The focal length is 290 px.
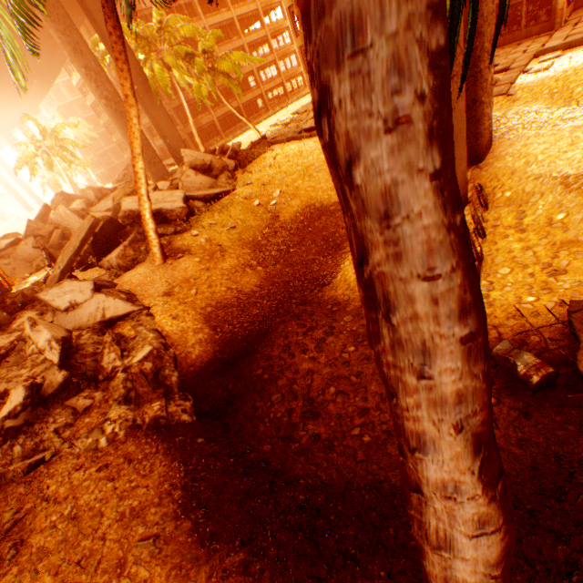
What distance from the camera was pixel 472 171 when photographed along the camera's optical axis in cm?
1182

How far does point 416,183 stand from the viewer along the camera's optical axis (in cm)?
65

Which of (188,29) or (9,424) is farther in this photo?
(188,29)

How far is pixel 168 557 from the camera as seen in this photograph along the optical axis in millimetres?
4418

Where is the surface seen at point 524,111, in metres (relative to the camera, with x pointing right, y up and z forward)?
(10.11, 7.82, 12.66)

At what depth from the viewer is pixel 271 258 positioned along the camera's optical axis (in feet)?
39.8

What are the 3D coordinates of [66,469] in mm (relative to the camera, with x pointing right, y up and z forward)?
(-4538, -3599, 5891)

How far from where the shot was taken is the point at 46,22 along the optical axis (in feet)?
63.7

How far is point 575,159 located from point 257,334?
11.7m

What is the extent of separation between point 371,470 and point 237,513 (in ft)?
8.31

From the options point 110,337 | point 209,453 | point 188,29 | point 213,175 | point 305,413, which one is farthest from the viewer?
point 188,29

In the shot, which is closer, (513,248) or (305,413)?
(305,413)

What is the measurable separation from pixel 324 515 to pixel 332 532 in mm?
295

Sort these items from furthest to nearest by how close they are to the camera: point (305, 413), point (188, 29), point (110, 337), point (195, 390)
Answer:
1. point (188, 29)
2. point (110, 337)
3. point (195, 390)
4. point (305, 413)

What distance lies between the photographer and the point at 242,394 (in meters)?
8.01

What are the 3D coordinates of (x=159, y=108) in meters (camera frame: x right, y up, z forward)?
(-11.13, 15.45, 24.66)

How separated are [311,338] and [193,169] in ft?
43.0

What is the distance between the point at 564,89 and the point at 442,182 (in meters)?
18.3

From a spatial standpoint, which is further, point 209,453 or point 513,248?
point 513,248

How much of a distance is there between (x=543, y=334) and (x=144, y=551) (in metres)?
8.74

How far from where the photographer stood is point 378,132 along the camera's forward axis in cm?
64

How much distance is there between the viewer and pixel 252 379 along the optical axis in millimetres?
8398

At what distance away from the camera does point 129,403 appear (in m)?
7.26
